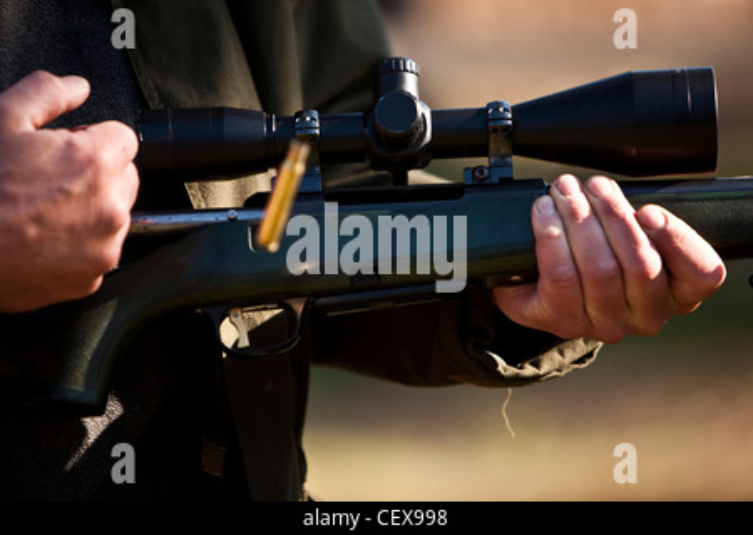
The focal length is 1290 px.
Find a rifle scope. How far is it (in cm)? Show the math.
Pixel: (425, 134)
Edge pixels: (144, 139), (712, 119)
Size in pixels = √((712 − 144)² + (139 − 119)²) = 568 px
True size ≈ 33.4 cm
Distance = focal length × true size / size in pixels = 1290 × 33.4 / 568 = 75.9 cm
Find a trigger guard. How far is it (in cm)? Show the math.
Pixel: (265, 350)
Edge pixels: (215, 331), (300, 325)
Size in pixels = √((300 − 215)² + (331 − 325)²) = 85 px
True size ≈ 5.1 cm
Distance = focal length × true size / size in pixels = 1290 × 5.1 / 85 = 77.4 cm
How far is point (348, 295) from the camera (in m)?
0.76
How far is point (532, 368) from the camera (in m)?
0.81
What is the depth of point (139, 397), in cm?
77.0
